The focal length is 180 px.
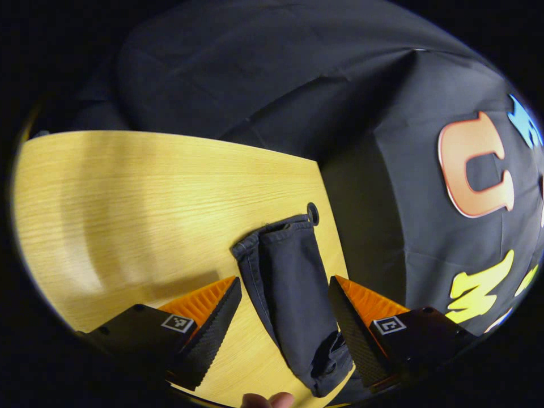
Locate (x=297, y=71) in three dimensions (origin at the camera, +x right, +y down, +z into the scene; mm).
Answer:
(48, -364, 322)

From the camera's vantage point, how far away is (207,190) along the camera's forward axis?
183mm

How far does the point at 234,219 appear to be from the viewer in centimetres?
20.3

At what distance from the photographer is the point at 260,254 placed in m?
0.195

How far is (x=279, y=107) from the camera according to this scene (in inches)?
17.27

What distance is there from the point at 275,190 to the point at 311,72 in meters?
0.350

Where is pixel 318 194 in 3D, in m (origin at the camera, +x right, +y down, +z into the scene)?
(0.112, -0.028, 0.431)

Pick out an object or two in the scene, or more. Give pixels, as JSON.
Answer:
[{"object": "jeans", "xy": [292, 283]}]

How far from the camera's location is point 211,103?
40.0cm

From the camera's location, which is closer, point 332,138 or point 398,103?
point 398,103

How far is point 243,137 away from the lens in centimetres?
53.2

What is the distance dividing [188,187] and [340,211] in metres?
0.393

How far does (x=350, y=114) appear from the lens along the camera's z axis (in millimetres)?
374

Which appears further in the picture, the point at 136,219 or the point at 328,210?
the point at 328,210

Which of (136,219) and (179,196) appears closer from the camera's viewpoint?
(136,219)

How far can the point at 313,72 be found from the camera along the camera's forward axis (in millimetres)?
321

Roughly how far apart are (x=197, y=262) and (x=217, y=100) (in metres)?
0.449

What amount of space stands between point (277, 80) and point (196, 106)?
23.1 centimetres
